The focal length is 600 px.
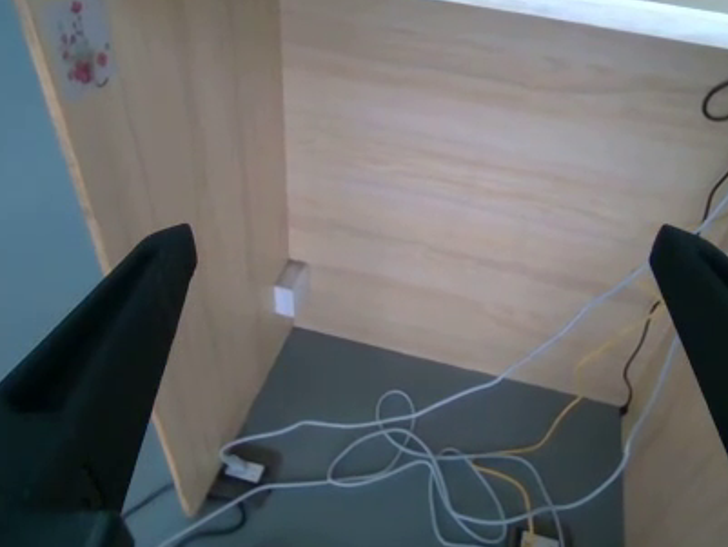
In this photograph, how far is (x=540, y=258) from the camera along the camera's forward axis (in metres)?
1.093

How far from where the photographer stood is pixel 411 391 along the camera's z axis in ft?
4.218

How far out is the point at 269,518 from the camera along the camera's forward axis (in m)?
1.126

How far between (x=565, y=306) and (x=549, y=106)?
1.372ft

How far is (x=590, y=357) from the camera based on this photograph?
1.216m

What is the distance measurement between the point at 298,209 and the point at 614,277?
1.927 ft

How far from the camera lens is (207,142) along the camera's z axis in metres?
0.793

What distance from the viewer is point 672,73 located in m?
0.825

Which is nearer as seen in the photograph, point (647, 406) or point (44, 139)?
point (647, 406)

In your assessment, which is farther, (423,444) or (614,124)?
(423,444)

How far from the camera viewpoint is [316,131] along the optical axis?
40.43 inches

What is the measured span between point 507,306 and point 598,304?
0.169 meters

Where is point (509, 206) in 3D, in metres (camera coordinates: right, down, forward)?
(0.250, -0.114, 1.034)

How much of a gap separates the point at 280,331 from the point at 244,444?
0.238 meters

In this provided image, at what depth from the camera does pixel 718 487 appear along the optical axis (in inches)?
32.42

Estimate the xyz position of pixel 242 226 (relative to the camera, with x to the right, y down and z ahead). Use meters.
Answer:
(-0.189, -0.074, 0.974)

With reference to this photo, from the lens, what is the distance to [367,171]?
1.059 metres

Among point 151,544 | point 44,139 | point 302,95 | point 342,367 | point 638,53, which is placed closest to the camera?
point 638,53

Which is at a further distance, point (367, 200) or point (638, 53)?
point (367, 200)

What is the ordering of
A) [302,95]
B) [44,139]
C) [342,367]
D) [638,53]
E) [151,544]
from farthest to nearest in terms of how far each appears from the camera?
[44,139], [342,367], [151,544], [302,95], [638,53]

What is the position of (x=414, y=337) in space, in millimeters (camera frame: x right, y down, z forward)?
(113, 137, 1320)

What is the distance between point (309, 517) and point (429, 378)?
370 mm

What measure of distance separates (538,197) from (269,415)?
677 mm
